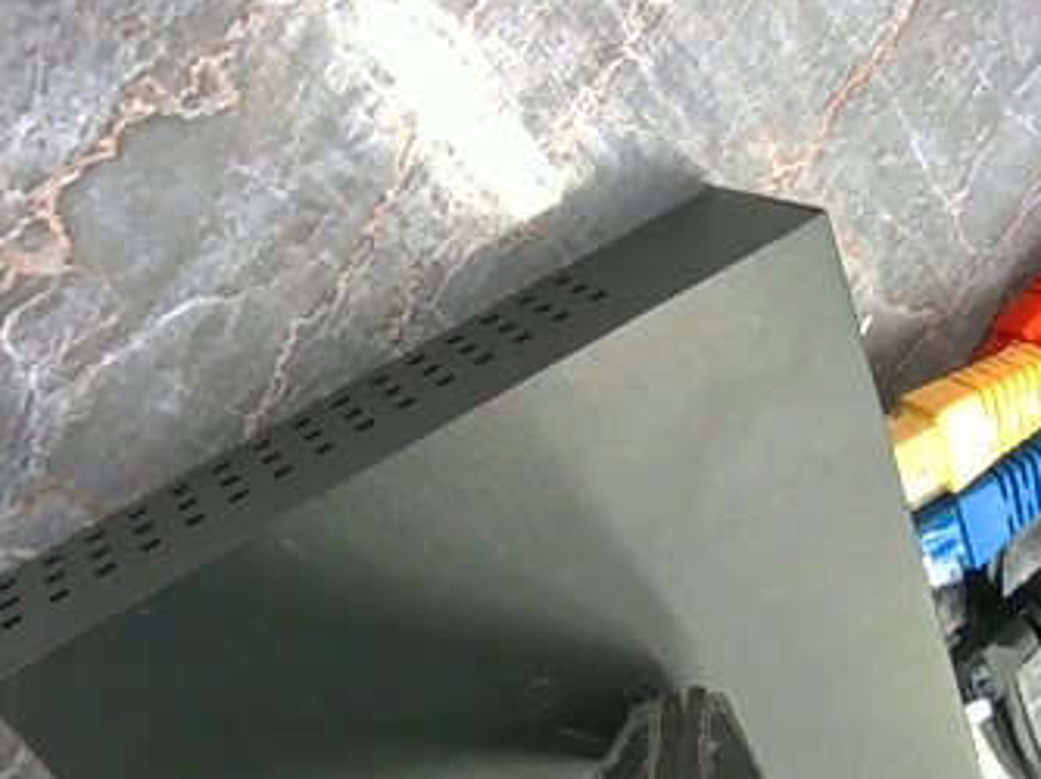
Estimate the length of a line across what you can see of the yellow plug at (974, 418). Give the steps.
Real size ≈ 1.3 cm
Edge pixels: (954, 375), (994, 460)
Size in pixels = √((994 - 954)² + (460 - 375)²) = 94 px
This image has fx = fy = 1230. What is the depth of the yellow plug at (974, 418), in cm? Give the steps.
Depth = focal length · real size / size in pixels = 1230 · 1.3 / 94 = 17.0 cm
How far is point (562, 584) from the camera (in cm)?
13.7
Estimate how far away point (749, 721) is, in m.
0.16
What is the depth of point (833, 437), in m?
0.15
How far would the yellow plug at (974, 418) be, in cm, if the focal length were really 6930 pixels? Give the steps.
Depth = focal length · real size / size in pixels = 6930 · 1.3 / 94 = 95.8 cm
